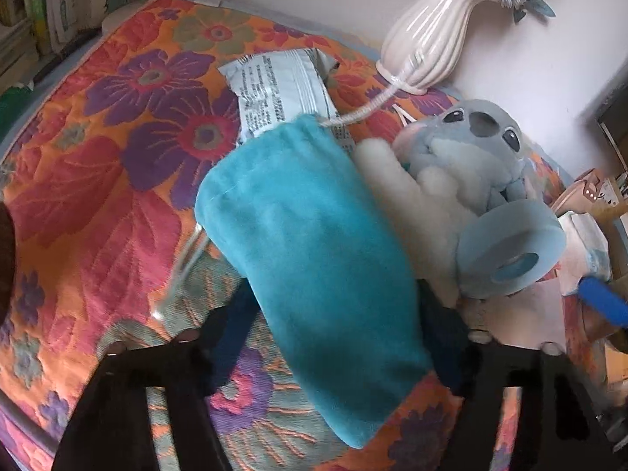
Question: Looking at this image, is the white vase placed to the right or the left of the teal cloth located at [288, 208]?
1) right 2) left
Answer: 1

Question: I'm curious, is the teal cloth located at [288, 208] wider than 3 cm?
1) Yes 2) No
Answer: 1

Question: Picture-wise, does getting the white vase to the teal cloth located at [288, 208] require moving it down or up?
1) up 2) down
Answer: 2

